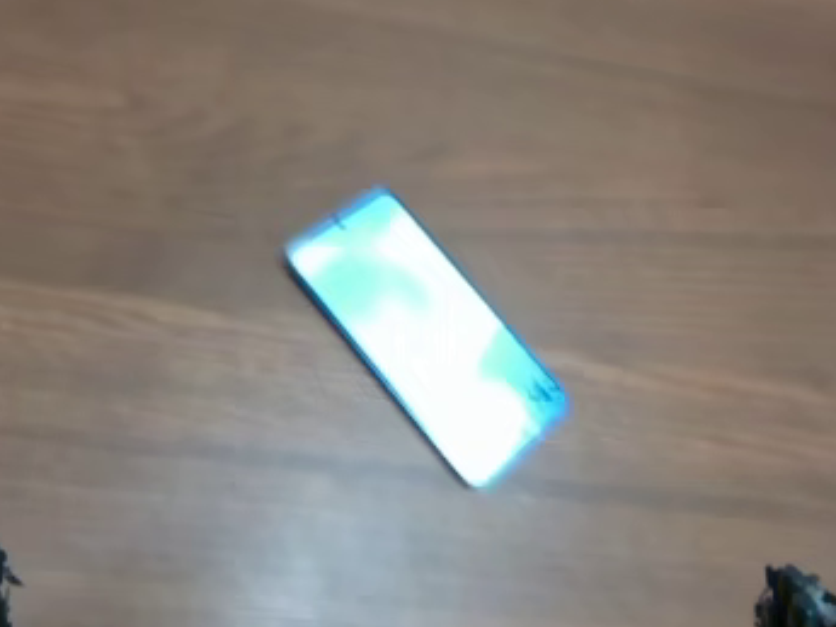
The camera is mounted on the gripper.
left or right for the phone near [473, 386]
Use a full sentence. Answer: The phone near [473, 386] lies to the gripper's right.
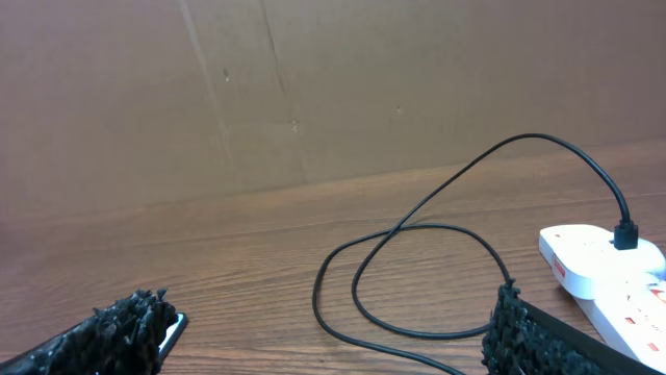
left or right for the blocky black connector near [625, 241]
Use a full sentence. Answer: The blocky black connector near [625, 241] lies to the gripper's right.
